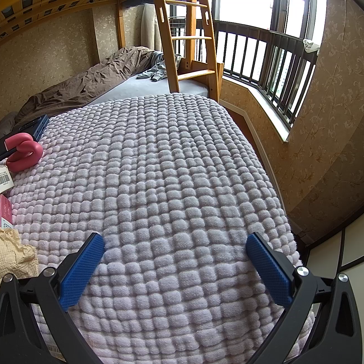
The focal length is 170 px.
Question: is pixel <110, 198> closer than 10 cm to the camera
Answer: no

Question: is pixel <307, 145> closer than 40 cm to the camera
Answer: no

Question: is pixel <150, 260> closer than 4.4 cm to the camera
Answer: no

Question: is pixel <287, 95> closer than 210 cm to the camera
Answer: yes

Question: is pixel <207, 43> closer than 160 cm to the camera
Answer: yes

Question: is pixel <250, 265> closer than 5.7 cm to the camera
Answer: no

